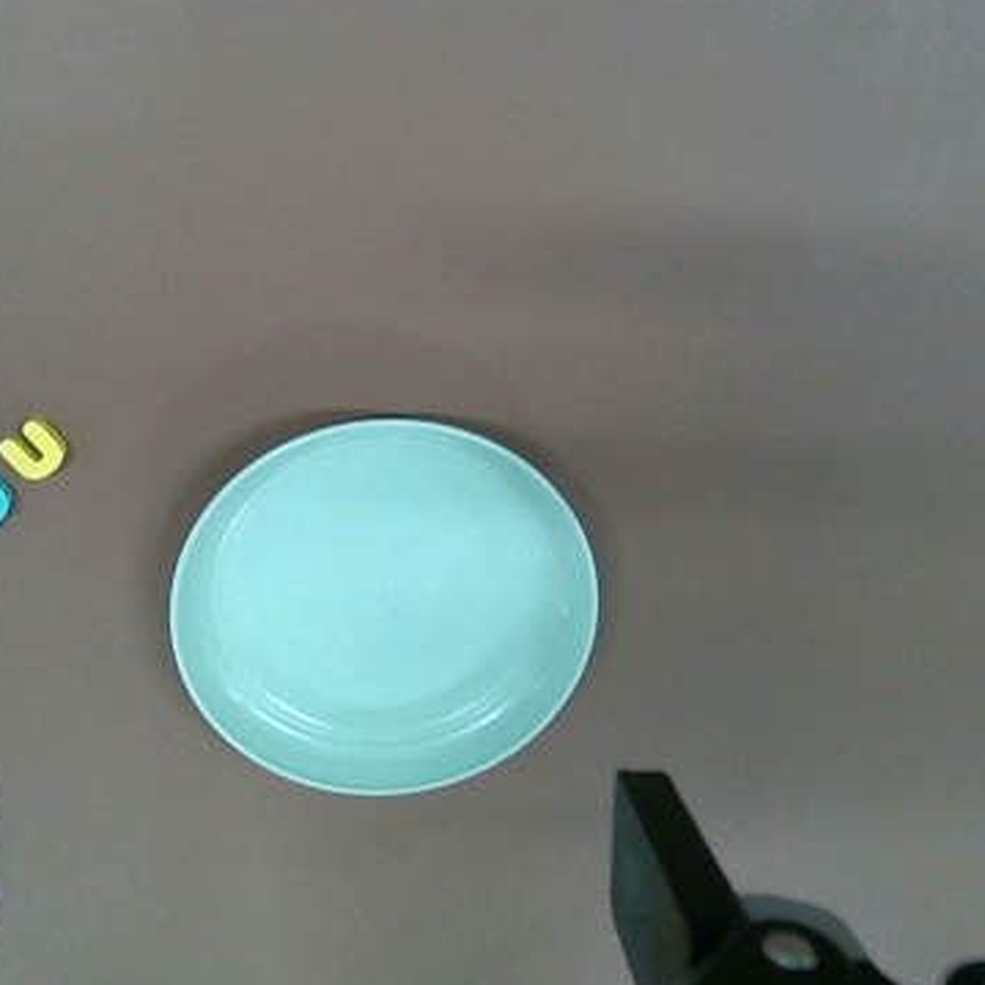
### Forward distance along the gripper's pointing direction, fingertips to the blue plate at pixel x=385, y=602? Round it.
34 cm

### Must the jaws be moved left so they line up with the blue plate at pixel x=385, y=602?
No

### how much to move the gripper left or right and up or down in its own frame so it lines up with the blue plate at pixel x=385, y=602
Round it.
Right by 2 cm / down by 7 cm

